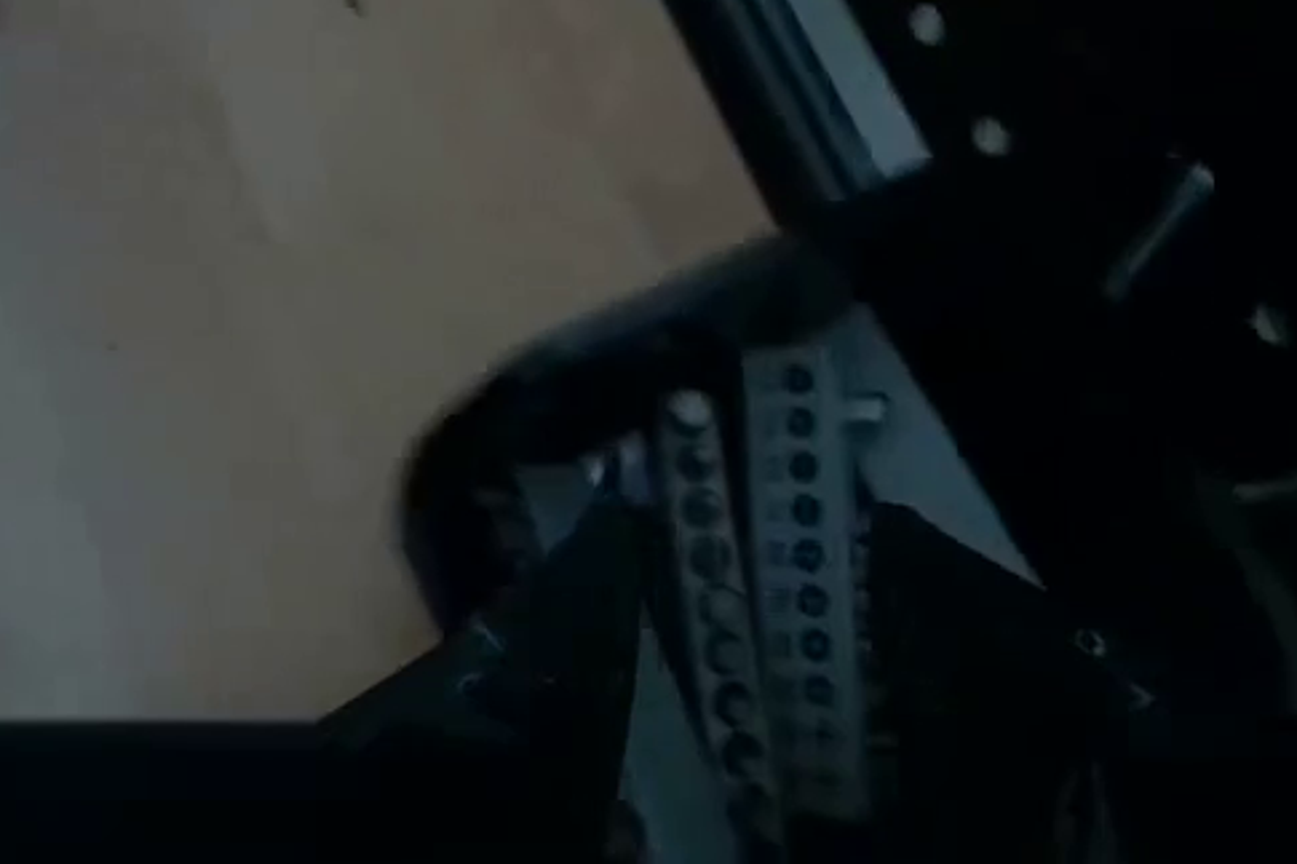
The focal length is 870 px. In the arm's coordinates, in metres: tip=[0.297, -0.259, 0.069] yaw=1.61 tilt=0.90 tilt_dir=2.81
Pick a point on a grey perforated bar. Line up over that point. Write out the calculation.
Grey perforated bar: pixel (723, 637)
Where the gripper would land: (666, 579)
Gap right in the image ~ 0.010 m
Gap up in the image ~ -0.007 m
Image right, in the arm's axes = (cos(yaw), sin(yaw)) = (cos(1.61), sin(1.61)) = (-0.039, 0.999)
Image up, in the arm's axes = (-sin(yaw), cos(yaw)) = (-0.999, -0.039)
Move = gap right * image right + gap up * image up = 0.010 * (-0.039, 0.999) + (-0.007) * (-0.999, -0.039) = (0.007, 0.010) m
Target = tip + move = (0.297, -0.259) + (0.007, 0.010) = (0.304, -0.249) m
Distance to move = sqrt(0.007**2 + 0.010**2) = 0.012 m
Lined up before moving (within 0.02 m)? 0.012 < 0.02, so yes
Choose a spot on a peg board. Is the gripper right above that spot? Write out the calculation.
Peg board: pixel (1194, 169)
Where the gripper would land: (666, 579)
Gap right in the image ~ 0.096 m
Gap up in the image ~ 0.082 m
Image right, in the arm's axes = (cos(yaw), sin(yaw)) = (cos(1.61), sin(1.61)) = (-0.039, 0.999)
Image up, in the arm's axes = (-sin(yaw), cos(yaw)) = (-0.999, -0.039)
Move = gap right * image right + gap up * image up = 0.096 * (-0.039, 0.999) + 0.082 * (-0.999, -0.039) = (-0.086, 0.093) m
Target = tip + move = (0.297, -0.259) + (-0.086, 0.093) = (0.211, -0.166) m
Distance to move = sqrt((-0.086)**2 + 0.093**2) = 0.127 m
Lined up (within 0.02 m)? 0.127 >= 0.02, so no
